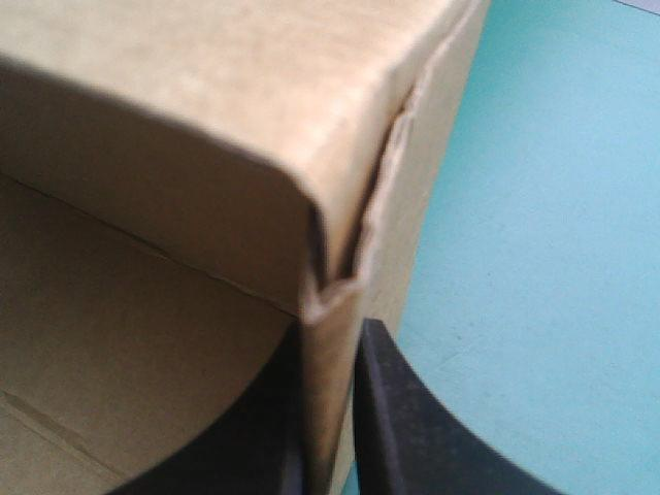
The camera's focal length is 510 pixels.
Compute the depth of the surface at (509, 378) in camera coordinates. In mm, please. No need to be exact. 238 mm
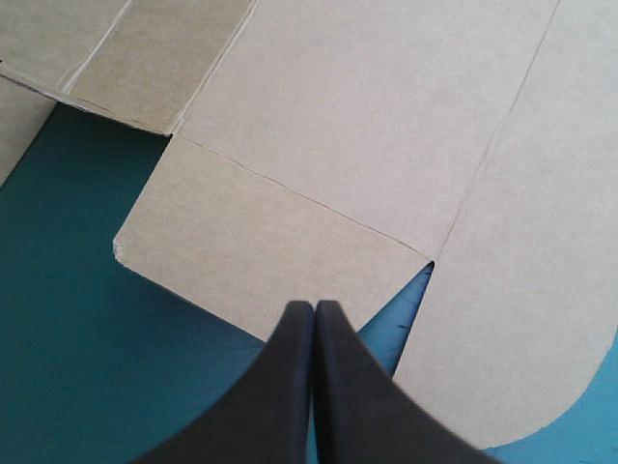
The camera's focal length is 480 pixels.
Compute the depth of the surface at (530, 232) in camera coordinates. In mm, please. No need to be exact. 272 mm
